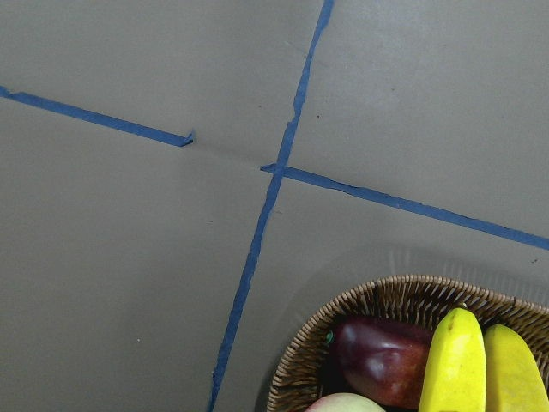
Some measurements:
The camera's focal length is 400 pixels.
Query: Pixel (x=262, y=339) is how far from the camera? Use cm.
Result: 35.2 centimetres
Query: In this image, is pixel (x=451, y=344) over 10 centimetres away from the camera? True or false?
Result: true
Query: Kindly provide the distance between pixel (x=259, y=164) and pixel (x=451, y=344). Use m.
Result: 0.211 metres
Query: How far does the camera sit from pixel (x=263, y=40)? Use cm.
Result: 37.4 centimetres
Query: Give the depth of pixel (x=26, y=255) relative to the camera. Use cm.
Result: 36.2 centimetres
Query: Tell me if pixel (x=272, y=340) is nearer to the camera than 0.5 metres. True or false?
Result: true
